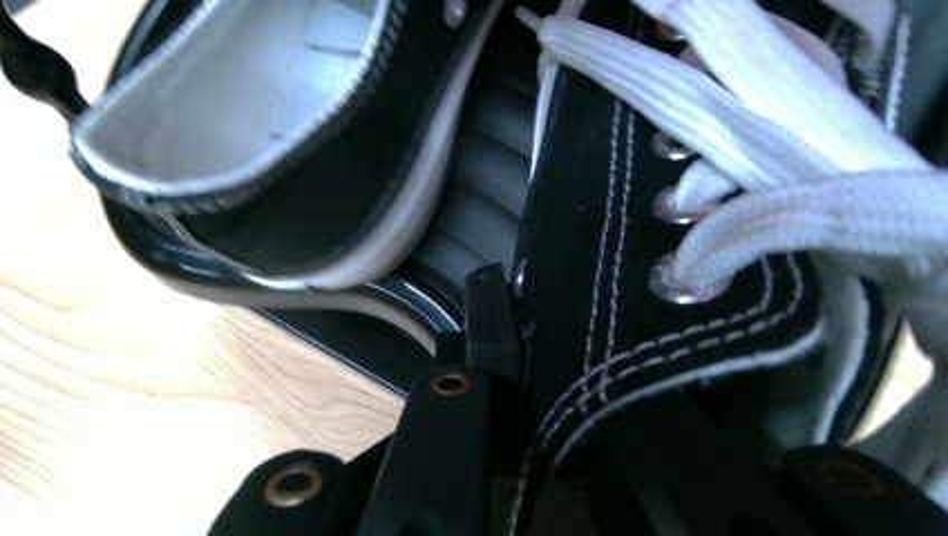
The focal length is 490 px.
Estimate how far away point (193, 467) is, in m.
0.238
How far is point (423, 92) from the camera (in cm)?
13.4
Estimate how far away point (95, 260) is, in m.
0.281
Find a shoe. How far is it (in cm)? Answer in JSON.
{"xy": [307, 123], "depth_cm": 10.5}
